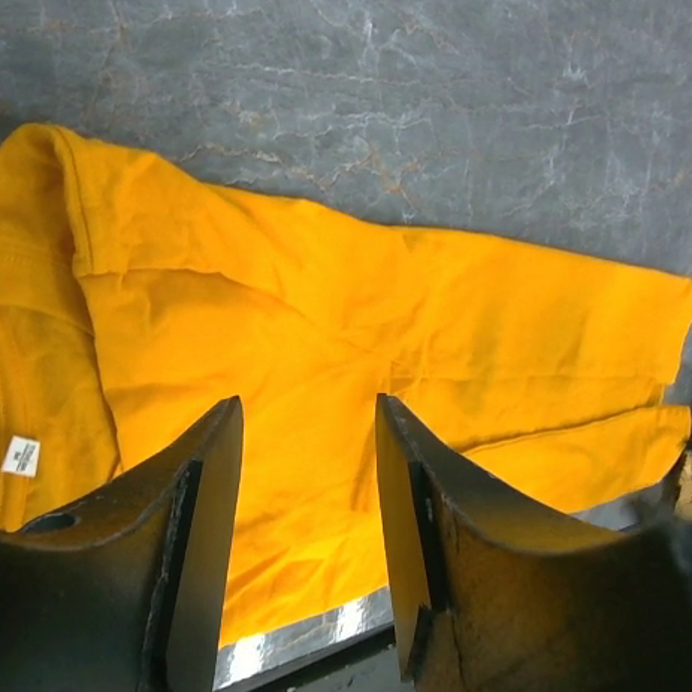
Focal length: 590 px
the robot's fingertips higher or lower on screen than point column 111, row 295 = lower
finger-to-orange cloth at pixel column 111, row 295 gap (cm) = 10.8
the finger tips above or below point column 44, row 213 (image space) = below
